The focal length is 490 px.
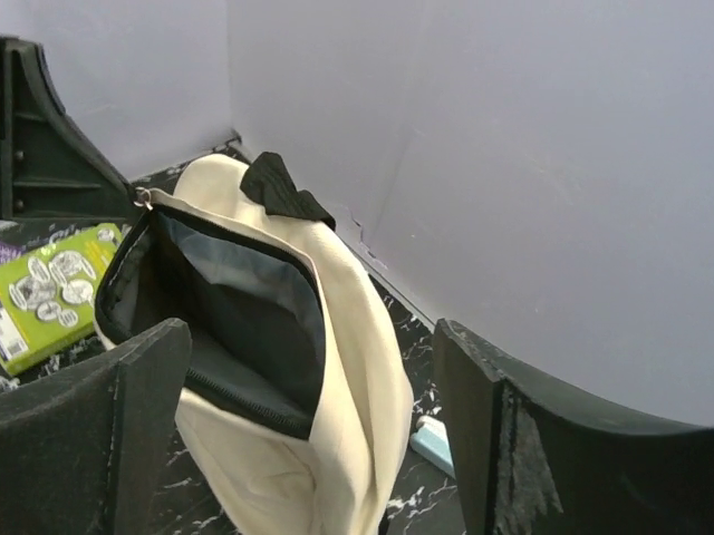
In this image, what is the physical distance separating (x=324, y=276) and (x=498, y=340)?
45.7cm

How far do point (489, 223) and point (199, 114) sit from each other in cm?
58.0

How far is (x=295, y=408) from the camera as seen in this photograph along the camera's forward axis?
25.2 centimetres

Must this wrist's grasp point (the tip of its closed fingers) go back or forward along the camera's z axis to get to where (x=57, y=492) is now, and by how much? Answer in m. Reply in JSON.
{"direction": "back", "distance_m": 0.076}

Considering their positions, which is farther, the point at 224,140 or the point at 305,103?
the point at 224,140

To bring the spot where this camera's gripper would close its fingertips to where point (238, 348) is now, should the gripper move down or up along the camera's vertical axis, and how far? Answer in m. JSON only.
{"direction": "down", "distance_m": 0.033}

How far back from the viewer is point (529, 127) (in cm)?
51.0

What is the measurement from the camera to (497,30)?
1.618ft

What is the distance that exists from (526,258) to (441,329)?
1.562 feet

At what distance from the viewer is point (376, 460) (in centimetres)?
24.8

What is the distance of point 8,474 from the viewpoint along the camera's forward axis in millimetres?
61

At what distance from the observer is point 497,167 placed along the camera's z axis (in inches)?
21.95

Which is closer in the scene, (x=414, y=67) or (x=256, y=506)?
(x=256, y=506)

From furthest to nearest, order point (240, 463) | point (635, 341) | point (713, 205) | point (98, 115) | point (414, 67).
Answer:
point (98, 115) > point (414, 67) > point (635, 341) > point (713, 205) > point (240, 463)

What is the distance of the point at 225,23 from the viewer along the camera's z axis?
0.803m

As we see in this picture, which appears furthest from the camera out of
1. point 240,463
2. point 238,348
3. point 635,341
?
point 635,341

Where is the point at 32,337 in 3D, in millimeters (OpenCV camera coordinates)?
(-385, 83, 551)

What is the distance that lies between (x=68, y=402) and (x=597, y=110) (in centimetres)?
49.4

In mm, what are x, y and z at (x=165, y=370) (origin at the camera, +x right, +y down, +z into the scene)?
(-49, 26, 121)

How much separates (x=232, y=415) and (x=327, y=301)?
0.076m

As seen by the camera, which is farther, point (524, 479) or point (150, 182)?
point (150, 182)

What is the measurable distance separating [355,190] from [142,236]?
477mm

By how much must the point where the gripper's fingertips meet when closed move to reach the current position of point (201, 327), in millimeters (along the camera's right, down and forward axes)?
(-87, 20, 162)

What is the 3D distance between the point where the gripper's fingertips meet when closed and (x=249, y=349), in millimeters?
168

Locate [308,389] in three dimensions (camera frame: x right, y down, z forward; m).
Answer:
(-0.027, 0.068, 0.267)

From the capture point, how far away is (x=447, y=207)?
0.634 metres

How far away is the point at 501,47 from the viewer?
496mm
